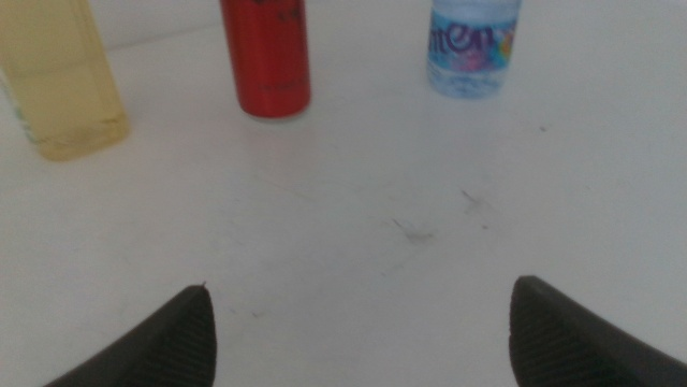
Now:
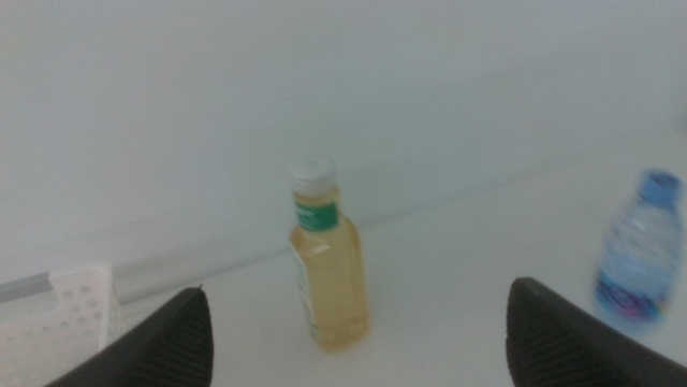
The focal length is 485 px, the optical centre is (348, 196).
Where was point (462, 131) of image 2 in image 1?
out of view
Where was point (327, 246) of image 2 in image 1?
out of view
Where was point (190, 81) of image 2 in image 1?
out of view
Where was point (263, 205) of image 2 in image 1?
out of view
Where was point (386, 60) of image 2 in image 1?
out of view
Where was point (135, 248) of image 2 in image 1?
out of view
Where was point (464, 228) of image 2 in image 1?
hidden
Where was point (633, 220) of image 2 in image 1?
out of view
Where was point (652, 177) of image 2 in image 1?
out of view
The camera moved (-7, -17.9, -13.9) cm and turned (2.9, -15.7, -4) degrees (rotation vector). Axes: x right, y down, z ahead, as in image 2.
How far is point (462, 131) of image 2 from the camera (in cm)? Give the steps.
Match in image 1: out of view, so can't triangulate
Depth ≈ 64.2 cm
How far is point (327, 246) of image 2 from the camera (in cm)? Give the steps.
Match in image 1: out of view, so can't triangulate
Depth ≈ 42.7 cm
